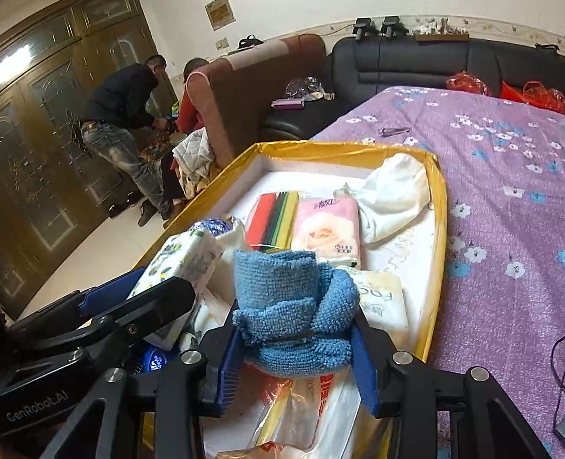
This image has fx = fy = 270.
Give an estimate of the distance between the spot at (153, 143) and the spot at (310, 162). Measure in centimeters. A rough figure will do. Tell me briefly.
Straight line: 225 cm.
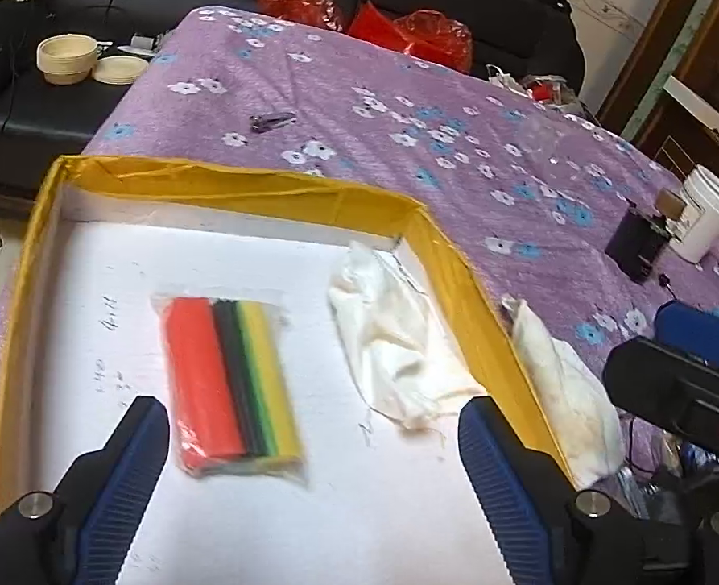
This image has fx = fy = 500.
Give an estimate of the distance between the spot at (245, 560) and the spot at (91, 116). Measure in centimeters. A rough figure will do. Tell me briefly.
Straight line: 102 cm.
